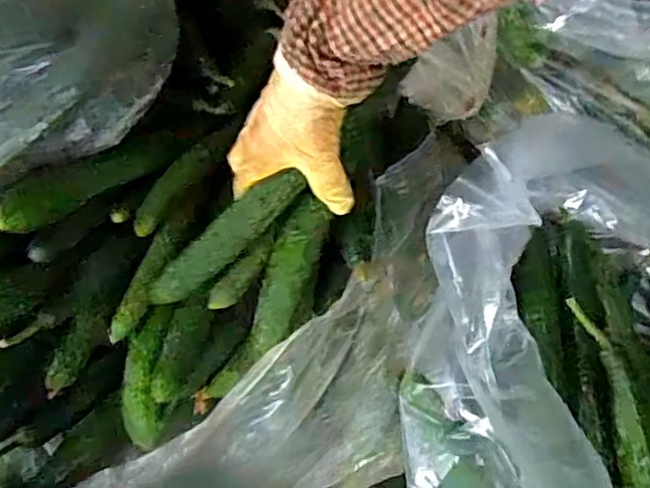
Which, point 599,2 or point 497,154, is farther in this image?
point 497,154

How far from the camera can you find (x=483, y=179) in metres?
0.498

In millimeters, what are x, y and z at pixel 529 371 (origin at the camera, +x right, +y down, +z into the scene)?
(150, 94, 482)

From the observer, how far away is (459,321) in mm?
485

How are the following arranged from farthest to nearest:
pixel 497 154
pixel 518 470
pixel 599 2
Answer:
1. pixel 497 154
2. pixel 518 470
3. pixel 599 2

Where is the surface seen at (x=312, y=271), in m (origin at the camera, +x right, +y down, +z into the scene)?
(-0.009, 0.020, 0.473)

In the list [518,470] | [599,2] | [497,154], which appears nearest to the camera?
[599,2]

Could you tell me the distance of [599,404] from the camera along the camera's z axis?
50.8 centimetres

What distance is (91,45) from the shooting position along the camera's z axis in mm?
432

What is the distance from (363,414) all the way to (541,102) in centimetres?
29.7

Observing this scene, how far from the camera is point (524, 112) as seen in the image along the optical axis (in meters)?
0.559

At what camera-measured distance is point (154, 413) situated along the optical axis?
47.7 cm

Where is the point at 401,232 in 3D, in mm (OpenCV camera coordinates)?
(62, -9, 526)

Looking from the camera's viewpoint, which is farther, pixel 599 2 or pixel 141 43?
pixel 141 43

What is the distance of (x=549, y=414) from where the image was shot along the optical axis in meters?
0.460

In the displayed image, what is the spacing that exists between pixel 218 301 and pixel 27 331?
5.45 inches

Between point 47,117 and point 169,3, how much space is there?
12.5 cm

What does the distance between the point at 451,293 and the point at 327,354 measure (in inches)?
4.18

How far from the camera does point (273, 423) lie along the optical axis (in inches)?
18.97

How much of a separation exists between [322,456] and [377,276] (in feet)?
0.495

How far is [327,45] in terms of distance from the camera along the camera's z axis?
15.10 inches

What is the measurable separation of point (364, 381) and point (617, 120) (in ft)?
0.944

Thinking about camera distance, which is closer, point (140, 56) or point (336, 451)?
point (140, 56)
